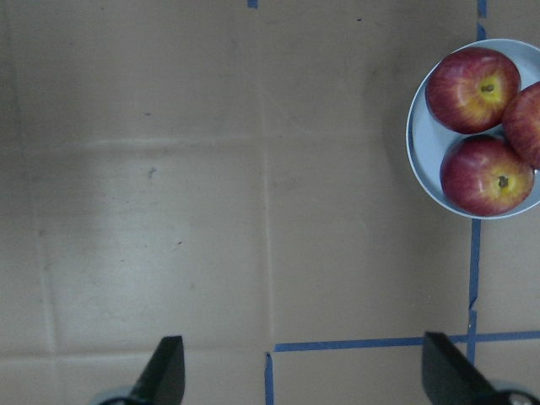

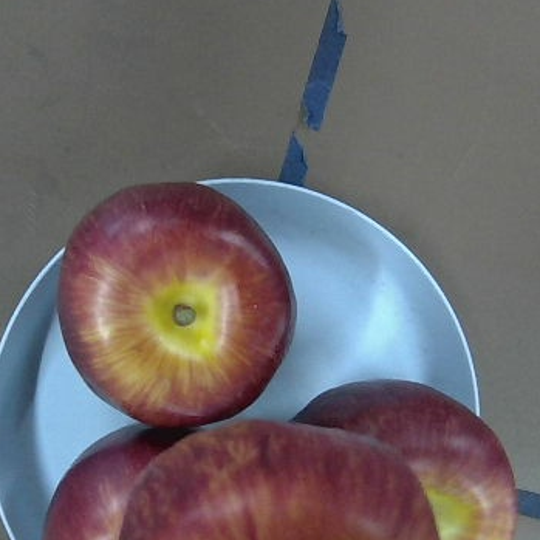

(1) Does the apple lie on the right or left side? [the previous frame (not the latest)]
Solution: right
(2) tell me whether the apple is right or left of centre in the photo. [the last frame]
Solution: left
